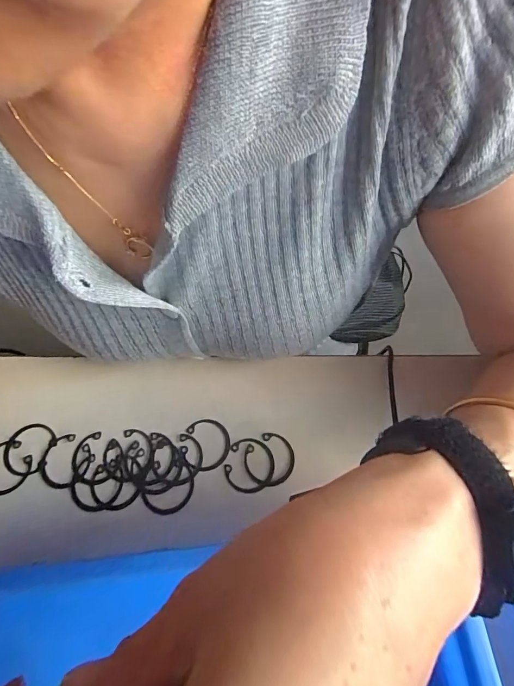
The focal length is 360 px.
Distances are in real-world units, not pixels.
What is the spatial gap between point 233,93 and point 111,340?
0.172 metres

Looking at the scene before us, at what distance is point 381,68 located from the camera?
12.9cm

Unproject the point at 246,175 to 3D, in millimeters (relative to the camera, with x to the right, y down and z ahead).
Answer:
(-4, -70, 146)

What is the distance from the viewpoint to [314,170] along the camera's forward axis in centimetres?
15.2

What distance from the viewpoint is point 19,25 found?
0.202 feet

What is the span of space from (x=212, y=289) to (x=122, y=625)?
0.214 m

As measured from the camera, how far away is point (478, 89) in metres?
0.130

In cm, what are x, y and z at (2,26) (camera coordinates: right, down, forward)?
(-4.4, -5.5, 6.0)

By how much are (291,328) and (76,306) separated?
0.134 metres

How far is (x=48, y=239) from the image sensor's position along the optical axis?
15.5 centimetres

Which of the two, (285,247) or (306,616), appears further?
(285,247)

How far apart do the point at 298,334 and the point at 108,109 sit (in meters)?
0.160

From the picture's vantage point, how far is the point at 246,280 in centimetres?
20.4

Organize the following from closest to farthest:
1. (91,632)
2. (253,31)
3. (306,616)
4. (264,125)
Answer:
1. (306,616)
2. (253,31)
3. (264,125)
4. (91,632)

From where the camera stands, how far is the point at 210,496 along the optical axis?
0.256 metres

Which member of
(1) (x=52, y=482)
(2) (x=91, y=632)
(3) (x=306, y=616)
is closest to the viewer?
(3) (x=306, y=616)

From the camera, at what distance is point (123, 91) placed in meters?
0.121

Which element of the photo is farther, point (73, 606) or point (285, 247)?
point (73, 606)

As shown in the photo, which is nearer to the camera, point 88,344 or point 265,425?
point 88,344

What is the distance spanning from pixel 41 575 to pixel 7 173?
243 millimetres

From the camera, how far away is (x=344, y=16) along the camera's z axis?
11.6 centimetres

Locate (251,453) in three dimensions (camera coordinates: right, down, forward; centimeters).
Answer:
(-0.3, 7.9, 26.6)

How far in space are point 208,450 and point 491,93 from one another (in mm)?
253
